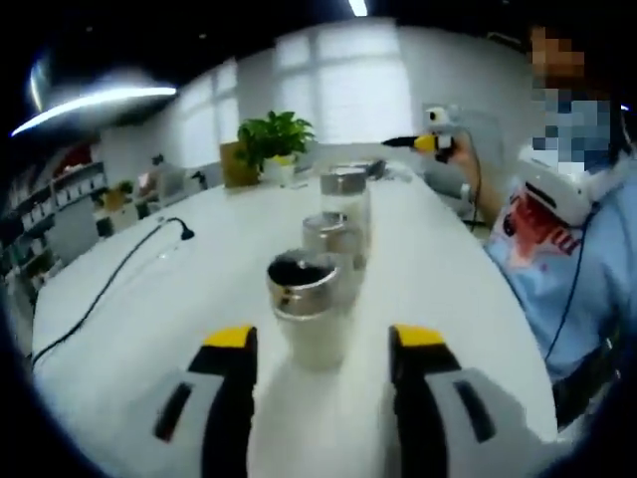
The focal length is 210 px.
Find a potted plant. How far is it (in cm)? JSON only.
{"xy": [275, 138], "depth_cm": 87.8}
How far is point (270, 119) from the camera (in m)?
0.921
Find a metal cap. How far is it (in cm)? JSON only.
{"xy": [345, 181], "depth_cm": 22.7}
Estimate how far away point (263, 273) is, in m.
0.275
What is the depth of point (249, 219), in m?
0.503
